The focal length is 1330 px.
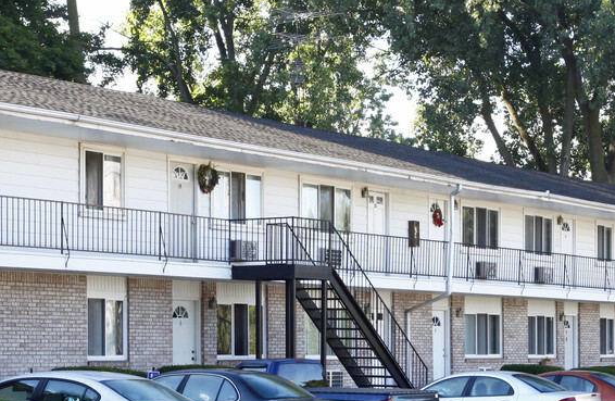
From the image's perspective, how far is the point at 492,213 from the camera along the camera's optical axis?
38427 mm

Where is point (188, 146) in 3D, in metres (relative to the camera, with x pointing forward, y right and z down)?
(27.62, -2.45, -1.12)

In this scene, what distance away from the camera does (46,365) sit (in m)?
25.3

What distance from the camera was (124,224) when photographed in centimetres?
2663

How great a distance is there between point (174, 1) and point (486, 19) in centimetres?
1215

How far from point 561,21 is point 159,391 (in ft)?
126

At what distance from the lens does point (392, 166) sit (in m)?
32.6

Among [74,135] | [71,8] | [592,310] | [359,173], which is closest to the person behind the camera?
[74,135]

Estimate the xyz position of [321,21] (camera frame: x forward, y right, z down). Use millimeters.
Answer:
(51187, 523, -6822)

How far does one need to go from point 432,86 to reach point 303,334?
27.5m

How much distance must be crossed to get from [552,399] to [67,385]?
9195 millimetres

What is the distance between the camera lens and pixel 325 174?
1268 inches

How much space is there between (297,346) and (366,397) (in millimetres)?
11353

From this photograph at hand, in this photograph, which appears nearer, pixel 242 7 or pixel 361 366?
pixel 361 366

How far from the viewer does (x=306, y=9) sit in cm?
5159

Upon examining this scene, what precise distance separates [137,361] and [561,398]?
921 cm

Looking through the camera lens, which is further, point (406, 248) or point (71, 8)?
point (71, 8)

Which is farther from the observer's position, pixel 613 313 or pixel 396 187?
pixel 613 313

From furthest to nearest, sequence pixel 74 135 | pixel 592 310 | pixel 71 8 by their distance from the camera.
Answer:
pixel 71 8
pixel 592 310
pixel 74 135

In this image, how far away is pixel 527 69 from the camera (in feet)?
182

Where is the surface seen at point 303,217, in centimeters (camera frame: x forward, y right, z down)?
(2971, -8, 39)

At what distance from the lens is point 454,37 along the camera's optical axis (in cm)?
5316

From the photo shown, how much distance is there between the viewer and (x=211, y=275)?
2763cm
